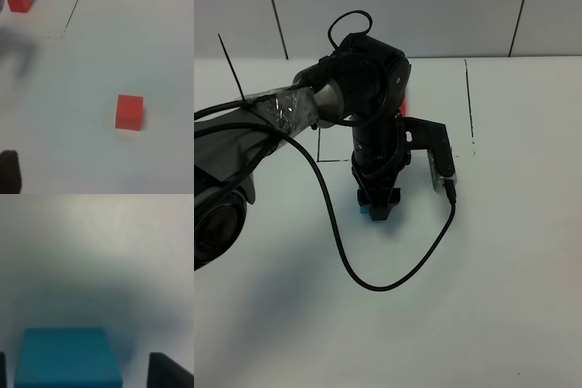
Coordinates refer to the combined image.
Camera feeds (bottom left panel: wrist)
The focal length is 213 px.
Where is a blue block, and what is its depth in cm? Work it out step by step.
Position in the image: (67, 363)
Edges: (18, 363), (117, 363)
Span in pixels = 117 − 18 = 99 px
Actual span ≈ 4.6 cm
Distance = focal length × actual span ÷ span in pixels = 213 × 4.6 ÷ 99 = 9.9 cm
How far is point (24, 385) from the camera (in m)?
0.090
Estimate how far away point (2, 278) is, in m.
0.105
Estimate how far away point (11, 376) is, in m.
0.130
